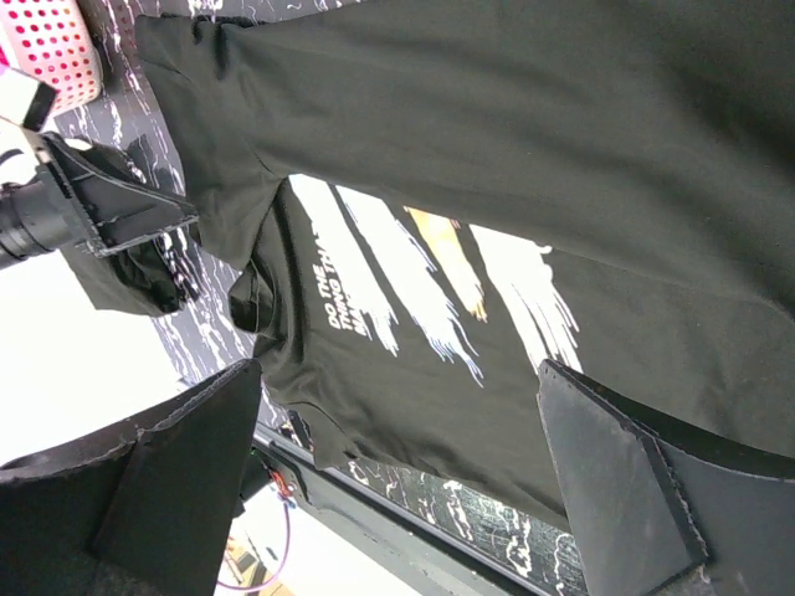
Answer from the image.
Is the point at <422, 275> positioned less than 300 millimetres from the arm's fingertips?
Yes

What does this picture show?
A robot gripper's view of a dark printed T-shirt lying on a dark marbled surface, with another robot gripper and a pink and white basket at the left.

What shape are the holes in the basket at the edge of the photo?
The holes are round.

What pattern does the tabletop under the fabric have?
White marble-like veins

